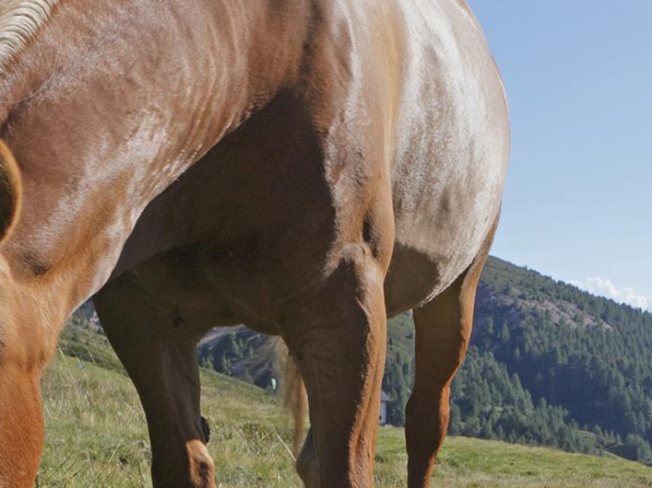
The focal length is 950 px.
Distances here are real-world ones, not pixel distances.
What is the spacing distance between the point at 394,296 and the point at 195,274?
1.70m

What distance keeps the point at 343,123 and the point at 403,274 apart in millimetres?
1649

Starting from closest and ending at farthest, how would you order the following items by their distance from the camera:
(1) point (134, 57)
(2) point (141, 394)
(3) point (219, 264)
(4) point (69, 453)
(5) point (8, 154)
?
(5) point (8, 154), (1) point (134, 57), (3) point (219, 264), (2) point (141, 394), (4) point (69, 453)

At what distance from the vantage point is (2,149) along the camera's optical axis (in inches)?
98.8

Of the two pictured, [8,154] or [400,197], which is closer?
[8,154]

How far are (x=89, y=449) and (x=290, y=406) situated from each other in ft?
10.2

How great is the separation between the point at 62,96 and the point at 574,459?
173 feet

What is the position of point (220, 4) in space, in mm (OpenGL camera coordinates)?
(-357, 848, -3635)

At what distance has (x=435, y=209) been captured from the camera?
5.28 meters

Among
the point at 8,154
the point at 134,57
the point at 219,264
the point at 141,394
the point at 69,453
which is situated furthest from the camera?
the point at 69,453

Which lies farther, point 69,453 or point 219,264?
point 69,453

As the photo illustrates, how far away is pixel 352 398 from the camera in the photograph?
3751 mm

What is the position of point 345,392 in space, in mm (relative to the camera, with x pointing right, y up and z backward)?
(82, -594, -3758)

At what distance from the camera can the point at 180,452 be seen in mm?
4616

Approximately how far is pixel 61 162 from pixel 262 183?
0.94m

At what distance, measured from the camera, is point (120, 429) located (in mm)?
10595

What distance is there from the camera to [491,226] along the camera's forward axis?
23.3ft

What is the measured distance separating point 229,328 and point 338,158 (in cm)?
132

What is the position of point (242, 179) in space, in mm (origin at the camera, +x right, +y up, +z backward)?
(-303, 236, -3754)

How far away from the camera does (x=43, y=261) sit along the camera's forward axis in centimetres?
290

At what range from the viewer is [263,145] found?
3754 millimetres

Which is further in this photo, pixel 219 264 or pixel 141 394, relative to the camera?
pixel 141 394

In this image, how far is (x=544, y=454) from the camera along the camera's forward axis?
5389 centimetres
